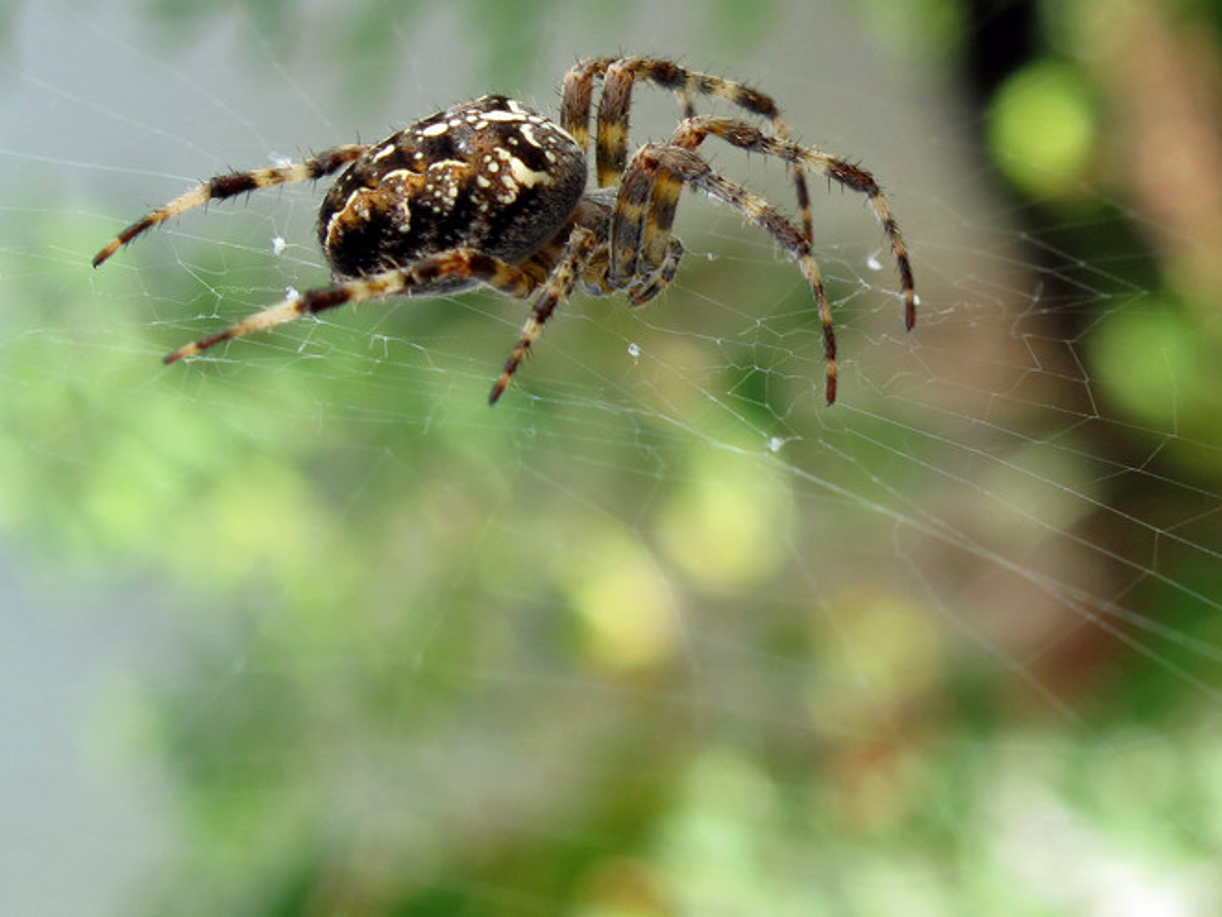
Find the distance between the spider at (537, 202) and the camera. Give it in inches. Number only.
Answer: 2.4
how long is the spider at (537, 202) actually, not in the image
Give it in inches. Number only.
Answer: 1.3
